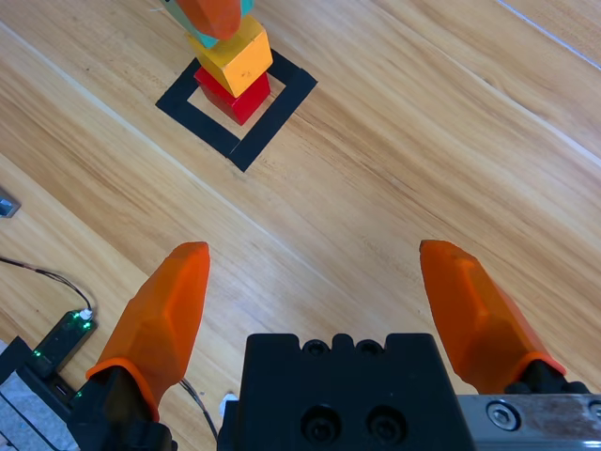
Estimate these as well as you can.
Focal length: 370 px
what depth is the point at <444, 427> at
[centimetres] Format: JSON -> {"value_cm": 6.5}
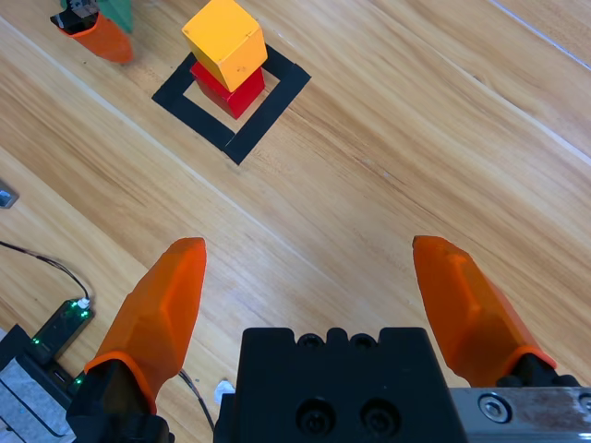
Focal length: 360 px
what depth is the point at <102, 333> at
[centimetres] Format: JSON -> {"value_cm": 30.8}
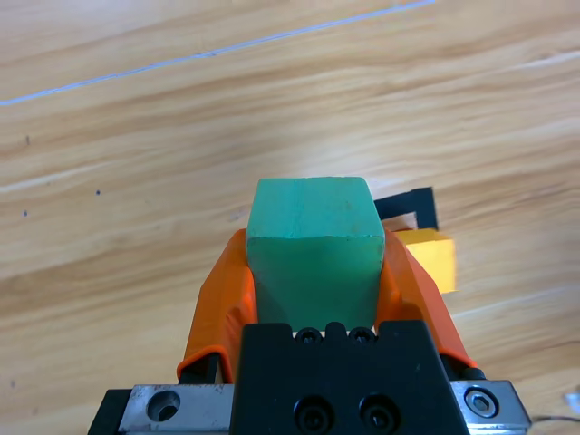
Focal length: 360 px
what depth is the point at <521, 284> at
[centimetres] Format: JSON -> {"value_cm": 34.6}
